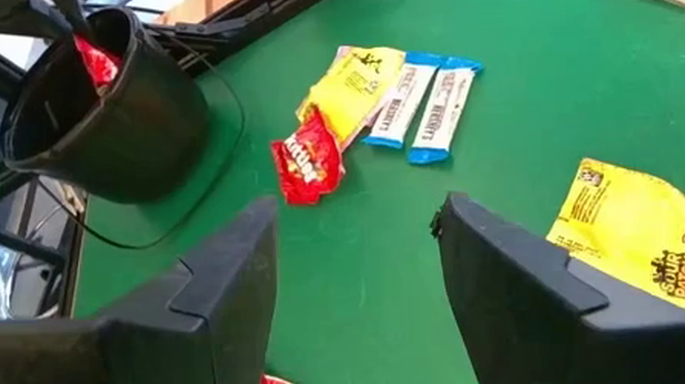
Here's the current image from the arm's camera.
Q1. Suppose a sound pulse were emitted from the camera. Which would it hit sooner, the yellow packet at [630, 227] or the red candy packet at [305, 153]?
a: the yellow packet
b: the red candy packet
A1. a

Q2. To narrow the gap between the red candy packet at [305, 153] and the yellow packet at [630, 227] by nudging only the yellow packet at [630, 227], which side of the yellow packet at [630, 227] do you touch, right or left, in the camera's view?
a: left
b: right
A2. b

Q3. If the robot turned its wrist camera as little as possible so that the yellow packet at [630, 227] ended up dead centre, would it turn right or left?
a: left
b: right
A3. b

